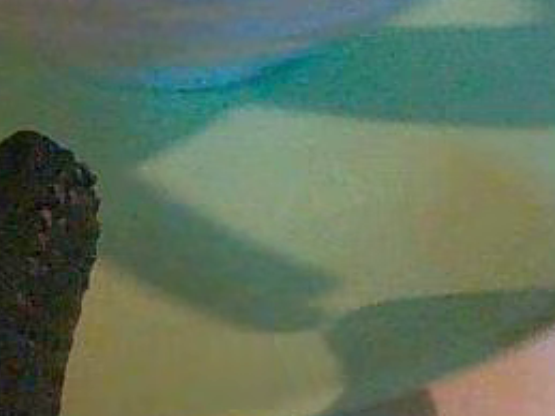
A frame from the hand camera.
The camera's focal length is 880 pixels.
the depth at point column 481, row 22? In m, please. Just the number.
0.175
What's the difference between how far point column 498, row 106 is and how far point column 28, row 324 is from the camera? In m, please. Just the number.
0.077
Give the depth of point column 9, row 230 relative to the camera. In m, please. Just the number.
0.081
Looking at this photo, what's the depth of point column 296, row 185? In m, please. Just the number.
0.144
